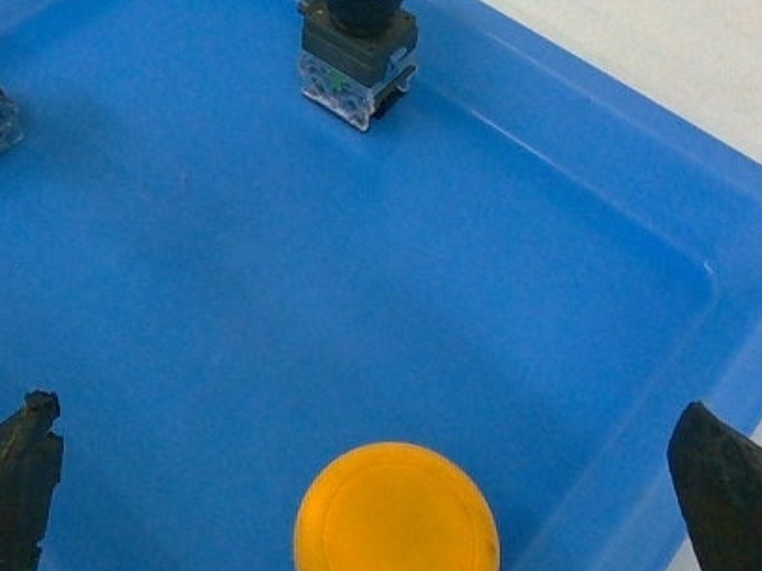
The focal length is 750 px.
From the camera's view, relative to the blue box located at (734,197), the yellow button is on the left.
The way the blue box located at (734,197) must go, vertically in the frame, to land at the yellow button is down.
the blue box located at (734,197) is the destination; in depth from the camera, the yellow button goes farther
